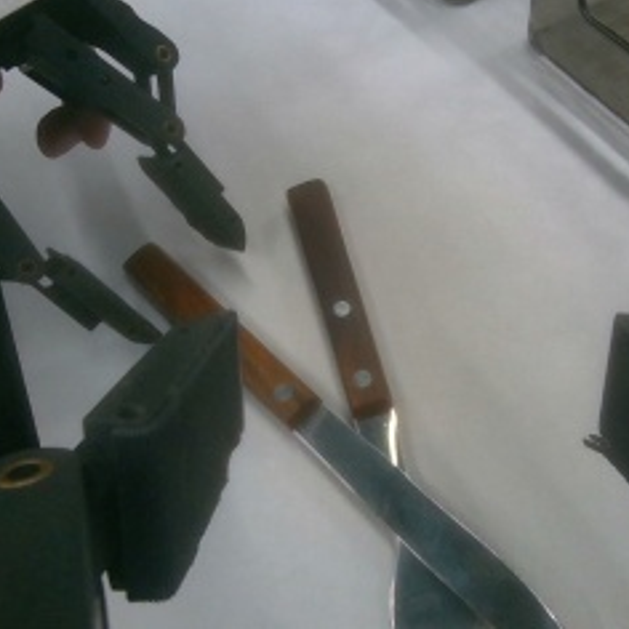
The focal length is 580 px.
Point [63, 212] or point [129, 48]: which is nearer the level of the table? point [63, 212]
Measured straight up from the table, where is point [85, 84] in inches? 3 inches
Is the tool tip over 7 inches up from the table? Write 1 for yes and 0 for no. 0
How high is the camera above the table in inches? 7 inches
